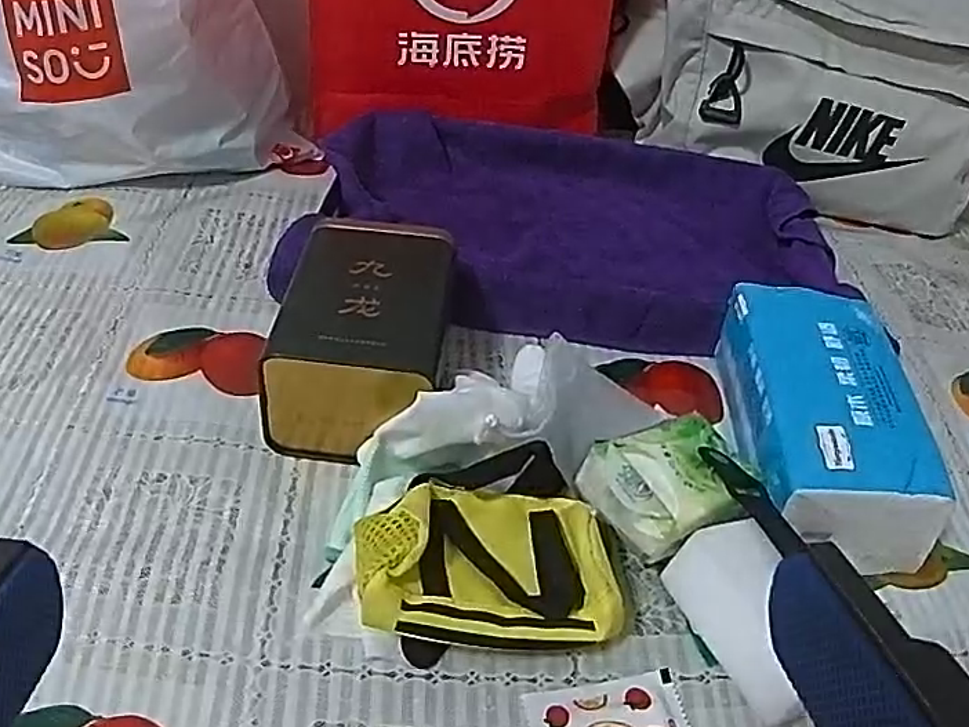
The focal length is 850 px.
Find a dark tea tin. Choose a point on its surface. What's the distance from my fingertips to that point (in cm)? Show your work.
Where the fingertips would meet: at (416, 528), depth ≈ 13.1 cm
Dark tea tin: at (358, 335), depth ≈ 38.2 cm
Ahead = object depth − fingertip depth = 38.2 − 13.1 = 25.1 cm
Right of the fingertips ≈ -2.7 cm
Down from the fingertips ≈ -2.2 cm
Total distance = √(ahead² + right² + down²) = √(25.1² + (-2.7)² + (-2.2)²) = 25.3 cm
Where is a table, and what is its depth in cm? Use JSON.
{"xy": [185, 549], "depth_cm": 35.2}
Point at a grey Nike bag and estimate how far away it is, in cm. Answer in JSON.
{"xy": [813, 115], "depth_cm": 59.3}
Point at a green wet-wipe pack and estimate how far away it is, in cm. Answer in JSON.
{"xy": [650, 473], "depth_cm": 35.6}
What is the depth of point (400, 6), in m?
0.600
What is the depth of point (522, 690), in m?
0.305
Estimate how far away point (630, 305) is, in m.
0.472
